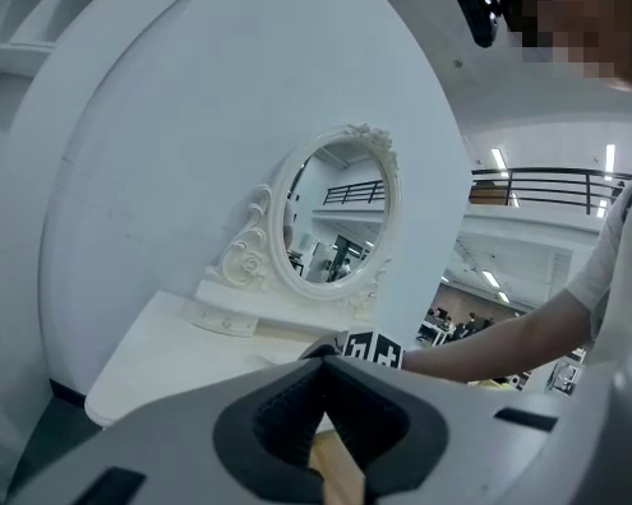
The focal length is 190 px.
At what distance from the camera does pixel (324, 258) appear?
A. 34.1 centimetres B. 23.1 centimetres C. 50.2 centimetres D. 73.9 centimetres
D
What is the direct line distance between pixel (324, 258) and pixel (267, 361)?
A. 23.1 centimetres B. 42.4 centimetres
B
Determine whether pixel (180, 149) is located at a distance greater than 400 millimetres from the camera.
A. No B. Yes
B
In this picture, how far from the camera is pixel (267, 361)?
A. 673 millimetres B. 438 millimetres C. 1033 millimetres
B
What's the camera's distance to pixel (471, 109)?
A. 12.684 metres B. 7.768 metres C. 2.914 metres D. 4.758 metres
C
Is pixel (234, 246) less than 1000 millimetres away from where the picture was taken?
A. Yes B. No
A
